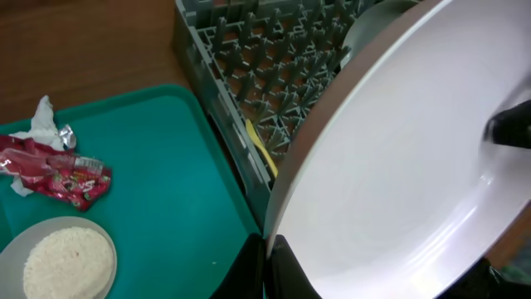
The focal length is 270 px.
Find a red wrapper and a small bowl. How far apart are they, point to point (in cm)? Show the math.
Red wrapper: pixel (69, 177), depth ≈ 32.9 cm
Small bowl: pixel (15, 253), depth ≈ 30.8 cm
Offset across the image ≈ 9.7 cm
Depth offset = 32.9 - 30.8 = 2.1 cm
Distance = √(offset across the image² + depth offset²) = √(9.7² + 2.1²) = 9.9 cm
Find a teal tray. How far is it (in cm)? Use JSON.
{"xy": [172, 213], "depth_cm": 39.9}
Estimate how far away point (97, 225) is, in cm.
33.3
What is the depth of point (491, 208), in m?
0.17
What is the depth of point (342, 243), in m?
0.13
